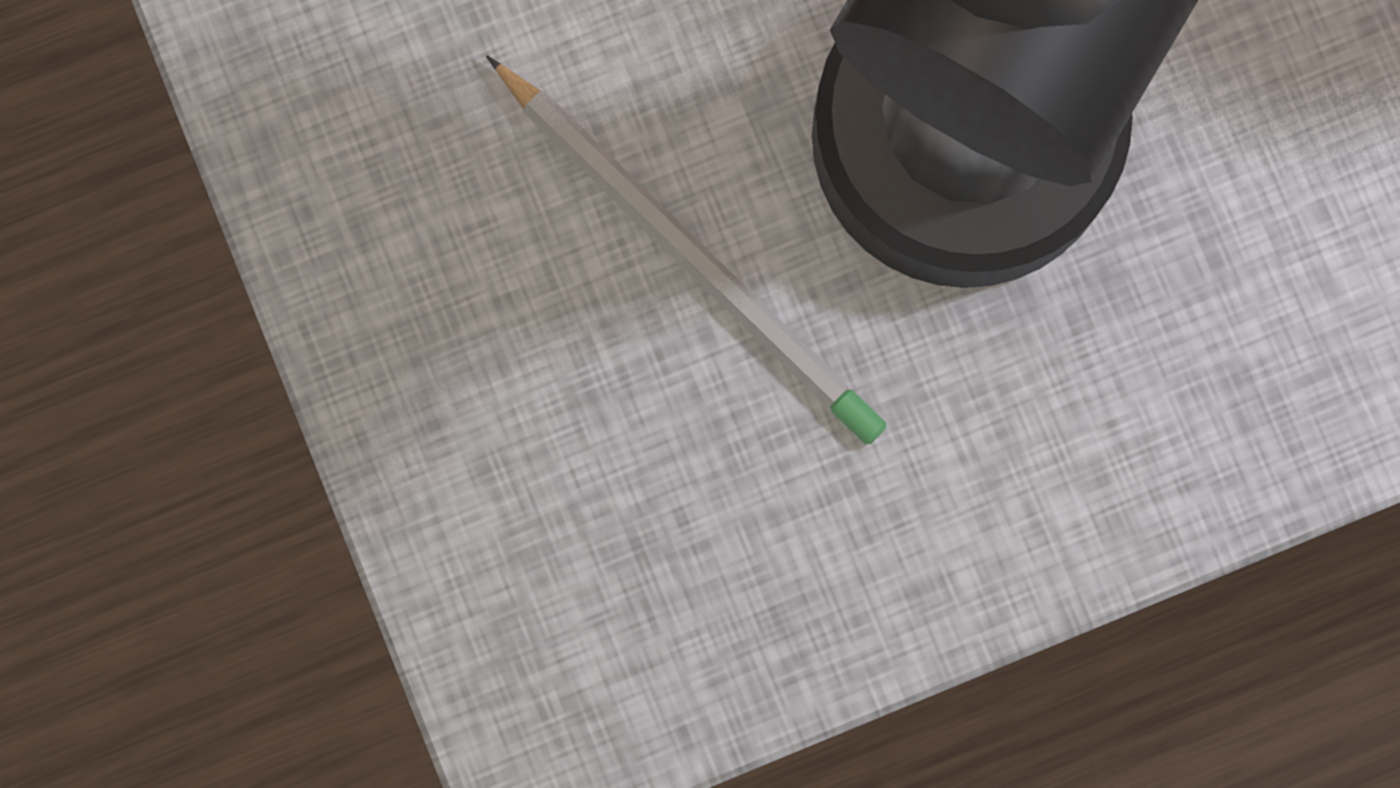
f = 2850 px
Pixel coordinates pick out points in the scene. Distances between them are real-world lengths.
Q1. How much distance lies between the spot at pixel x=137, y=419 and the spot at pixel x=1110, y=158, point to point?
A1. 858 mm

Q2. So how far is the spot at pixel x=734, y=286 from the spot at pixel x=622, y=599?
A2. 88 mm

Q3. Is the spot at pixel x=1123, y=755 nearer to the camera than the spot at pixel x=865, y=221, or the other way round?
A3. the spot at pixel x=865, y=221

Q4. Looking at this photo, what's the depth of the spot at pixel x=622, y=599?
A4. 750 mm

Q5. What's the range from the camera to the spot at pixel x=1110, y=158?
A5. 728 mm

Q6. Depth estimate for the spot at pixel x=137, y=419, please.
A6. 1485 mm

